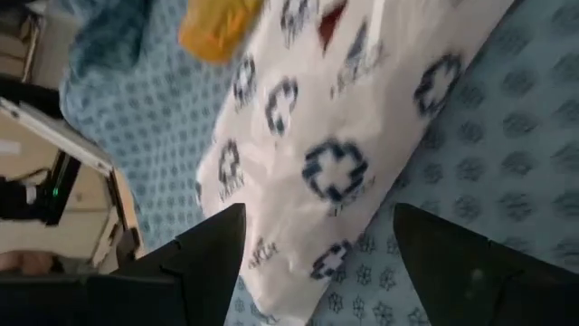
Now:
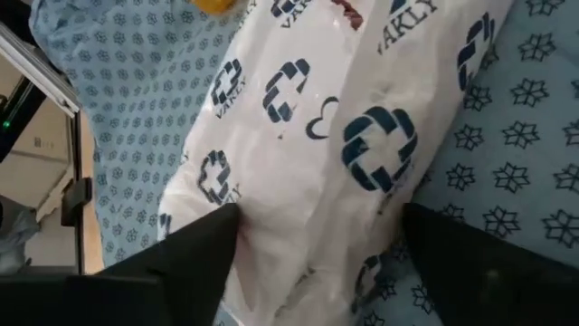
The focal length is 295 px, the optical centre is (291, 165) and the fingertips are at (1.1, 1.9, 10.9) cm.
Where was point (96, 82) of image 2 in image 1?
[123, 144]
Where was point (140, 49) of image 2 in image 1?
[152, 108]
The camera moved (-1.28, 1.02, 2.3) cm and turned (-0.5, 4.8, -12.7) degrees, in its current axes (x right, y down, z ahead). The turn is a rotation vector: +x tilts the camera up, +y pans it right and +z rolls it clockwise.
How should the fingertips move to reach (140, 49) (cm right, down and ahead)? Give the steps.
In image 1: (152, 108)
Lens distortion: small
With the camera's turn undone = (152, 108) rotated by (0.5, -4.8, 12.7) degrees = (138, 70)
Shift in y = 70 − 49 = 21 px
Pixels from centre = 70 − 165 = -95 px
Depth = (focal length × move down − pixels from centre × move ahead) ÷ shift = (295 × 1.02 − (-95) × 2.3) ÷ 21 = (300.9 − (-218.5)) ÷ 21 = 519.4 ÷ 21 = 24.7 cm
Right of the camera ≈ -12.8 cm
Down from the camera ≈ -9.8 cm
Offset = (right, down, depth) − fingertips = (-12.8, -9.8, 24.7) − (1.1, 1.9, 10.9) = (-13.9, -11.7, 13.8) cm
Between the fingers? no
